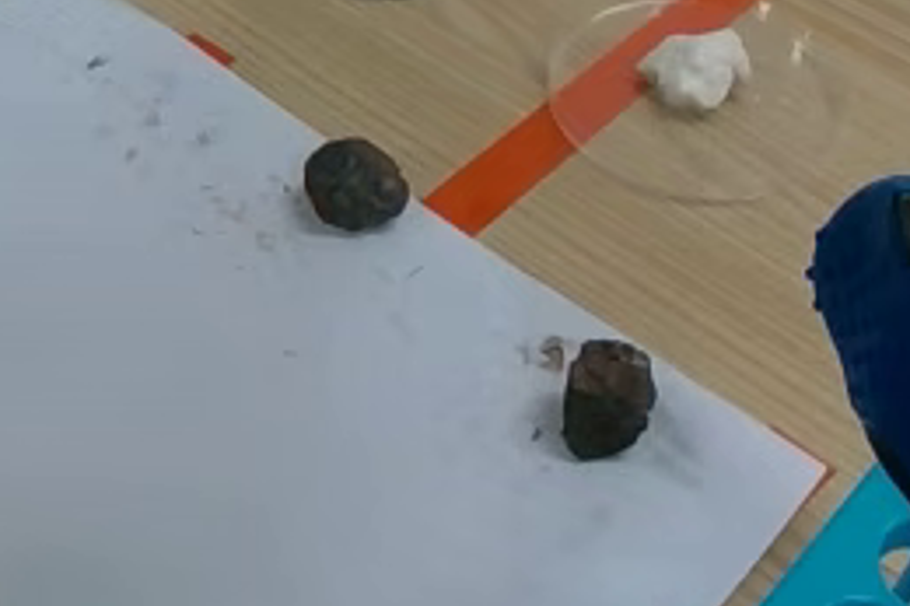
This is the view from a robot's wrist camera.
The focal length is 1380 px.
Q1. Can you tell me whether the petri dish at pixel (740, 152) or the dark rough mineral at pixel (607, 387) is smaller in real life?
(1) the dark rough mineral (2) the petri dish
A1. (1) the dark rough mineral

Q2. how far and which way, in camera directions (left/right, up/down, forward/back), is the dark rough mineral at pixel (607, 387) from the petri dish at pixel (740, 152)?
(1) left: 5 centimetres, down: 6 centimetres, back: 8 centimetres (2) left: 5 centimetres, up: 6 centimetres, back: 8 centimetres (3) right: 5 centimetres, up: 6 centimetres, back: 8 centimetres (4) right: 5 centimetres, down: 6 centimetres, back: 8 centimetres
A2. (1) left: 5 centimetres, down: 6 centimetres, back: 8 centimetres

